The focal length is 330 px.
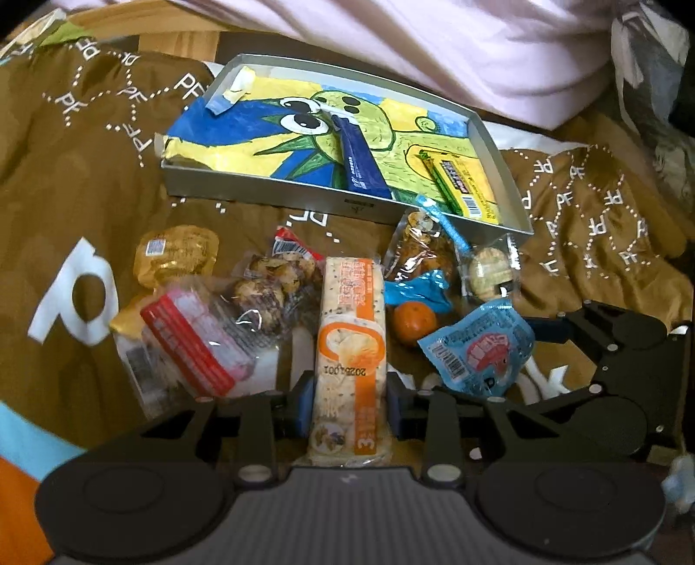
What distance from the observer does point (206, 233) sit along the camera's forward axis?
8.45 inches

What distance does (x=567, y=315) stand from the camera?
0.192 meters

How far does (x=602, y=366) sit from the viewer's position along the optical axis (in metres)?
0.133

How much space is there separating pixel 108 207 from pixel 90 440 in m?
0.149

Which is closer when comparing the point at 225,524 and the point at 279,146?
the point at 225,524

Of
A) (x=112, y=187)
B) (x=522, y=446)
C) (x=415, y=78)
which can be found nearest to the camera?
(x=522, y=446)

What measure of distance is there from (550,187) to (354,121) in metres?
0.281

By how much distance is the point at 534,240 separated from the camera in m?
0.336

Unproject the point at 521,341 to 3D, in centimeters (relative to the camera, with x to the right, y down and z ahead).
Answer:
(11.7, 2.8, 19.9)

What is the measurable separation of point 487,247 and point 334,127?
197 millimetres

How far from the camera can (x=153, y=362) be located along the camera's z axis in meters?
0.137

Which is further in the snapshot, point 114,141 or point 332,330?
point 114,141

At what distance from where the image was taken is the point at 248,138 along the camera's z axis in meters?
0.286

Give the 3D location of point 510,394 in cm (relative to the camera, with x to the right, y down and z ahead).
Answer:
(11.5, 6.7, 20.3)

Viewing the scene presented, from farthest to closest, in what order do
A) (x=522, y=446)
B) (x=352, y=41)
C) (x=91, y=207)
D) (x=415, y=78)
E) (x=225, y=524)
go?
(x=415, y=78) > (x=352, y=41) > (x=91, y=207) > (x=522, y=446) > (x=225, y=524)

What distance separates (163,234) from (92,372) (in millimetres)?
115

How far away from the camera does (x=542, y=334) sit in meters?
0.204

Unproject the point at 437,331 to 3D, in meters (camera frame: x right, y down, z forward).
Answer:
(0.057, 0.020, 0.205)

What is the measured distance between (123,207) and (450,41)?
1.510 feet

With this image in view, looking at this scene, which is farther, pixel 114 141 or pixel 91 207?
pixel 114 141

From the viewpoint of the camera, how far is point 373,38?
1.041 feet

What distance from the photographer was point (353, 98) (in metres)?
0.369

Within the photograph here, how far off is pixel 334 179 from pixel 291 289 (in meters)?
0.144
